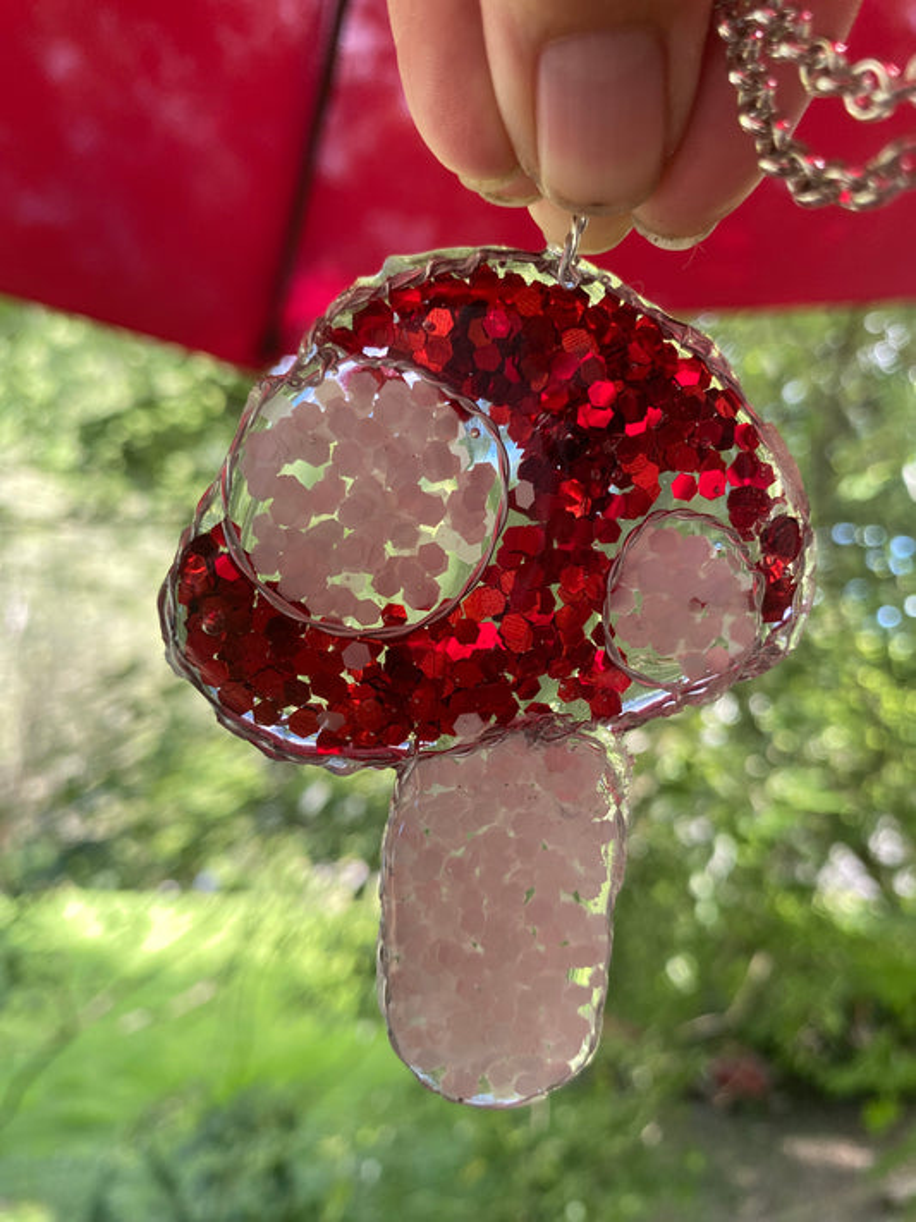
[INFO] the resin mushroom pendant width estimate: 5.6 cm
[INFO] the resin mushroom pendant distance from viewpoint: 15.1 cm
